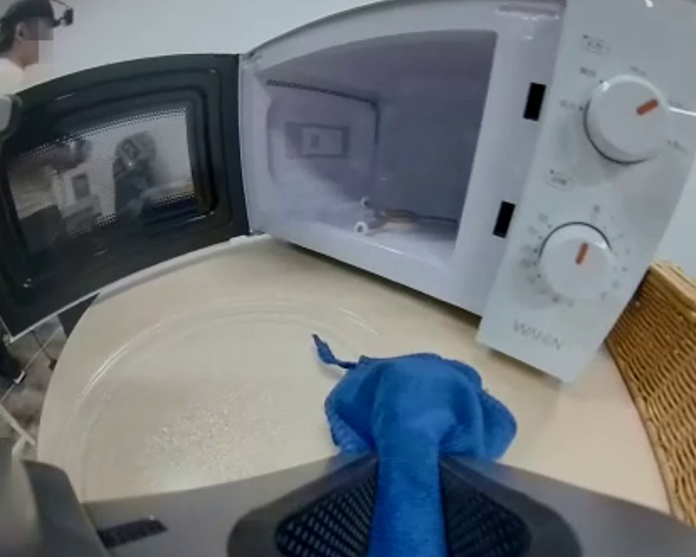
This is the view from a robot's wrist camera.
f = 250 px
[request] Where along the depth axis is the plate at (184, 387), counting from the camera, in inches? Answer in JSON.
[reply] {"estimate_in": 6.3}
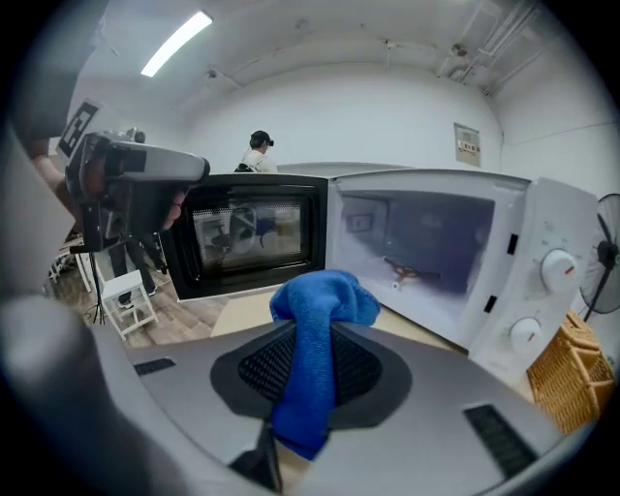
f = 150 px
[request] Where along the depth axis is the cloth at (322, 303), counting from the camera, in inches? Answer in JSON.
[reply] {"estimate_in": 4.0}
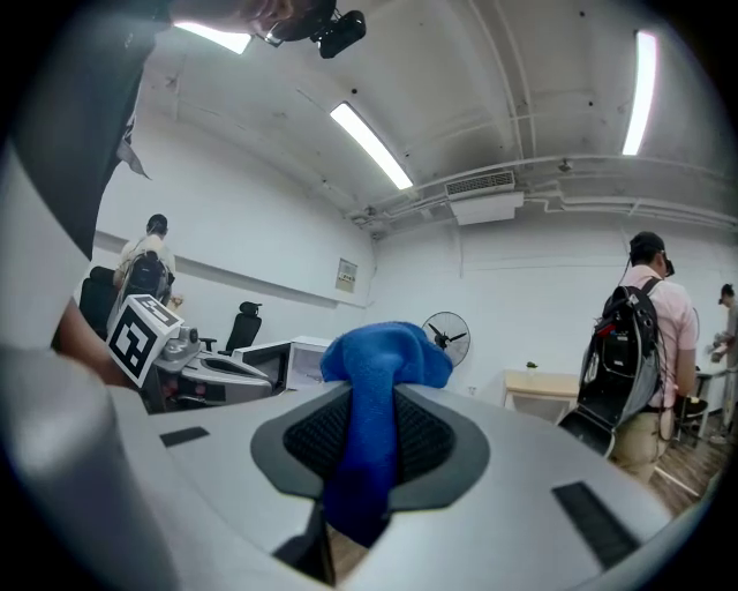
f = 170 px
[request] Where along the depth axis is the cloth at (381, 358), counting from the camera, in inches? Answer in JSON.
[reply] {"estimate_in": 4.2}
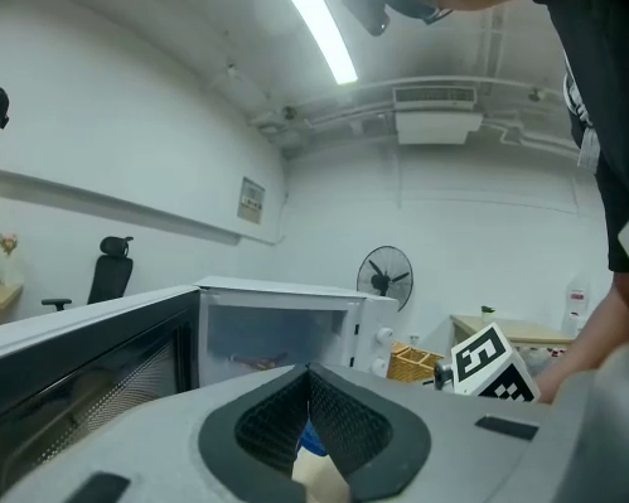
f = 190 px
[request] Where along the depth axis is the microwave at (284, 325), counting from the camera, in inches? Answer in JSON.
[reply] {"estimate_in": 21.6}
